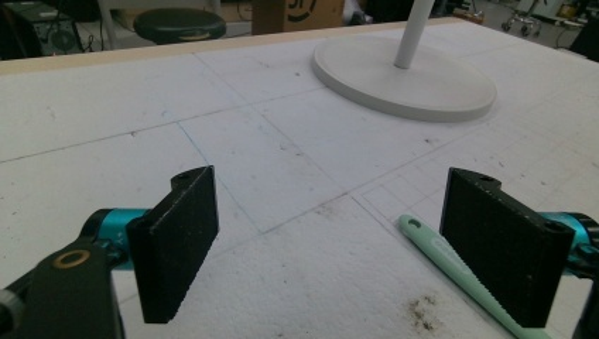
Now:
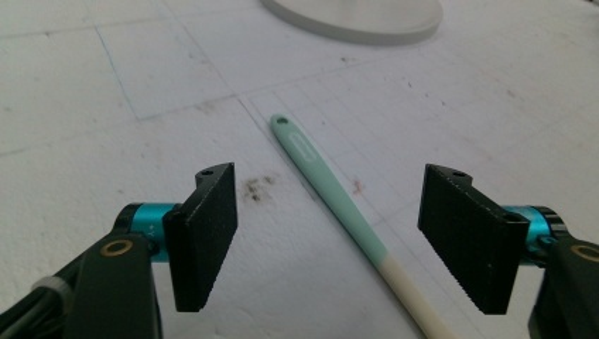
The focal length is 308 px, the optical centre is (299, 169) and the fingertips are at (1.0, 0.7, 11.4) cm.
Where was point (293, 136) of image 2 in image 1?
[435, 242]
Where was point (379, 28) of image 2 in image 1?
[449, 106]
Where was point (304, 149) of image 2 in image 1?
[454, 257]
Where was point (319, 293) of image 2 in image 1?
out of view
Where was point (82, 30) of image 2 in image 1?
[165, 126]
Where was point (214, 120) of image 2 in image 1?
[339, 226]
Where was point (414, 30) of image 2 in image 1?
[480, 105]
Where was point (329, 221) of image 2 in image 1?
out of view
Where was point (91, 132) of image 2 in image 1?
[218, 254]
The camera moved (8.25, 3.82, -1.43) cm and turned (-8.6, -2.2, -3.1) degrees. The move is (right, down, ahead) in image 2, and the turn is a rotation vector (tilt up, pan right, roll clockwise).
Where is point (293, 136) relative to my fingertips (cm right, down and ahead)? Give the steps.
Same point in image 1: (435, 242)
Lens distortion: small
Without the rotation = (435, 242) rotated by (8.6, 2.2, 3.1) degrees = (443, 203)
Shift in x = 443 - 293 = 150 px
Pixels from centre = 443 - 299 = 144 px
Depth = (focal length × move right - pixels from centre × move ahead) / shift = (308 × 8.25 - 144 × (-1.43)) / 150 = (2541 - (-205.92)) / 150 = 2746.92 / 150 = 18.3 cm
Right of the camera = (x - centre x) × depth / focal length = (293 - 299) × 18.3 / 308 = -0.4 cm
Down from the camera = (y - centre y) × depth / focal length = (136 - 169) × 18.3 / 308 = -2.0 cm
Offset = (right, down, depth) - fingertips = (-0.4, -2.0, 18.3) - (1.0, 0.7, 11.4) = (-1.4, -2.7, 6.9) cm
Would closing now pinch that exact spot? no
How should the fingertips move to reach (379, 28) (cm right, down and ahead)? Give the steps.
Same point in image 1: (449, 106)
Lens distortion: small
Without the rotation = (449, 106) rotated by (8.6, 2.2, 3.1) degrees = (475, 63)
Shift in x = 475 - 379 = 96 px
Pixels from centre = 475 - 299 = 176 px
Depth = (focal length × move right - pixels from centre × move ahead) / shift = (308 × 8.25 - 176 × (-1.43)) / 96 = (2541 - (-251.68)) / 96 = 2792.68 / 96 = 29.1 cm
Right of the camera = (x - centre x) × depth / focal length = (379 - 299) × 29.1 / 308 = 7.6 cm
Down from the camera = (y - centre y) × depth / focal length = (28 - 169) × 29.1 / 308 = -13.3 cm
Offset = (right, down, depth) - fingertips = (7.6, -13.3, 29.1) - (1.0, 0.7, 11.4) = (6.6, -14.0, 17.7) cm
Would closing now pinch that exact spot? no
